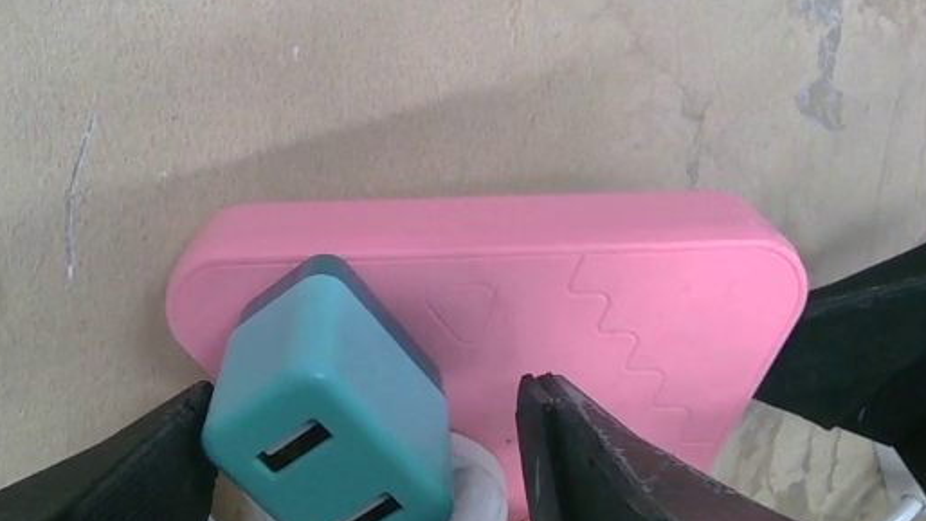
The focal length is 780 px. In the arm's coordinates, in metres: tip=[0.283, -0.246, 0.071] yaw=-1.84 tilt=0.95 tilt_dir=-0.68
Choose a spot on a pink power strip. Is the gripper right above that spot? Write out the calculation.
Pink power strip: at (626, 291)
Going straight down, the gripper lands at: (381, 388)
Error right in the picture ≈ 0.048 m
Error up in the picture ≈ 0.018 m
Picture right, in the arm's axes = (cos(yaw), sin(yaw)) = (cos(-1.84), sin(-1.84)) = (-0.266, -0.964)
Picture up, in the arm's axes = (-sin(yaw), cos(yaw)) = (0.964, -0.266)
Move = error right × picture right + error up × picture up = 0.048 × (-0.266, -0.964) + 0.018 × (0.964, -0.266) = (0.005, -0.051) m
Goal = tip + move = (0.283, -0.246) + (0.005, -0.051) = (0.288, -0.297) m
Length of the move = √(0.005² + (-0.051)²) = 0.051 m
Lined up (within 0.02 m)? 0.051 ≥ 0.02, so no
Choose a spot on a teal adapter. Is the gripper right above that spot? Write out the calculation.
Teal adapter: at (328, 406)
Going straight down, the gripper lands at: (381, 388)
Error right in the picture ≈ -0.019 m
Error up in the picture ≈ 0.002 m
Picture right, in the arm's axes = (cos(yaw), sin(yaw)) = (cos(-1.84), sin(-1.84)) = (-0.266, -0.964)
Picture up, in the arm's axes = (-sin(yaw), cos(yaw)) = (0.964, -0.266)
Move = error right × picture right + error up × picture up = -0.019 × (-0.266, -0.964) + 0.002 × (0.964, -0.266) = (0.007, 0.018) m
Goal = tip + move = (0.283, -0.246) + (0.007, 0.018) = (0.290, -0.228) m
Length of the move = √(0.007² + 0.018²) = 0.019 m
Lined up (within 0.02 m)? 0.019 < 0.02, so yes
